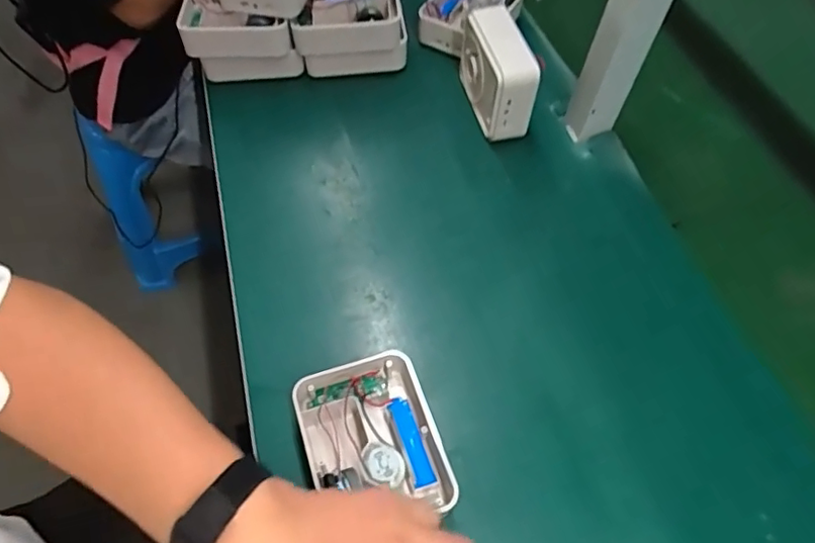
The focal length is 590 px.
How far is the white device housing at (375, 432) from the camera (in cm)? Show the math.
Opposite edges: (389, 349), (442, 515)
Real size ≈ 13.8 cm
Apparent size = √((442 - 389)² + (515 - 349)²) = 174 px
Distance from the camera = focal length · real size / apparent size = 590 · 13.8 / 174 = 46.8 cm
